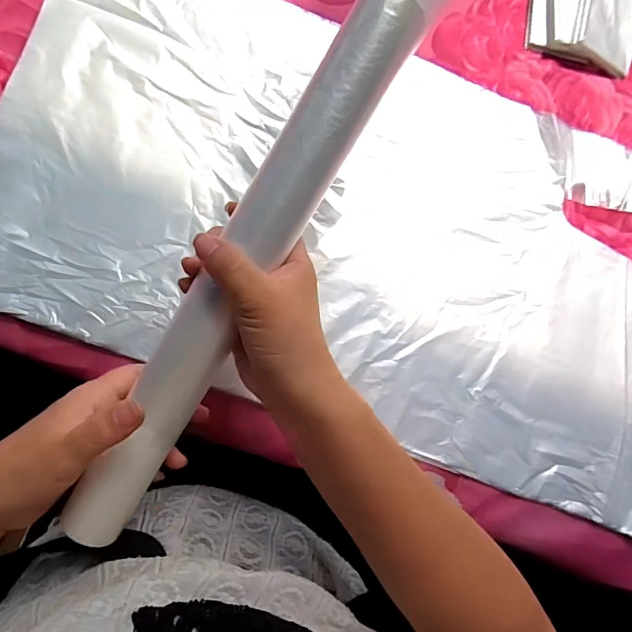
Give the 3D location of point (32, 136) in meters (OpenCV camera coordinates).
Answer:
(-0.212, -0.134, 0.331)

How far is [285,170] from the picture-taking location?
0.248 meters

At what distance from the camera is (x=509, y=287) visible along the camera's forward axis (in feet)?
1.243

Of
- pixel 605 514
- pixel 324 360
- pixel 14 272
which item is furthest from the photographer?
pixel 605 514

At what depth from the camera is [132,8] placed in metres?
0.346

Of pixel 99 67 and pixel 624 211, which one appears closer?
pixel 99 67

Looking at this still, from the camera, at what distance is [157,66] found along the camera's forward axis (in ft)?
1.143

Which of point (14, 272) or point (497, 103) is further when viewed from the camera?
point (497, 103)

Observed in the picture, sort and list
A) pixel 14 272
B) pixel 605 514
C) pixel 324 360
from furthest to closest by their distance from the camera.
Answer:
pixel 605 514
pixel 14 272
pixel 324 360

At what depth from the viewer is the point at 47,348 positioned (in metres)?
0.331

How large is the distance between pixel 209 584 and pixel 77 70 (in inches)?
14.74

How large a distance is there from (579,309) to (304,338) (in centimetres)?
26.2

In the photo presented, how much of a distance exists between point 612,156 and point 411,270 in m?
0.198

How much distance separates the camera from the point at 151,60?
1.142 feet

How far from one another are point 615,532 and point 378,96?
0.387 meters

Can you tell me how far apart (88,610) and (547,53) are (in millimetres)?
511

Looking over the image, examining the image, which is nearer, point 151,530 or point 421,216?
point 151,530

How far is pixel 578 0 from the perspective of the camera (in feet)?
1.274

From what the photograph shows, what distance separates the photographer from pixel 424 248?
0.378 m

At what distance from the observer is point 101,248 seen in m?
0.339

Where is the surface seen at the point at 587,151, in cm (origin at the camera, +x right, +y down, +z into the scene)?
(22.8, -13.9, 38.9)

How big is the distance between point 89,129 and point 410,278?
276mm

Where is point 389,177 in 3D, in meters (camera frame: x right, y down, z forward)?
(0.059, -0.112, 0.369)
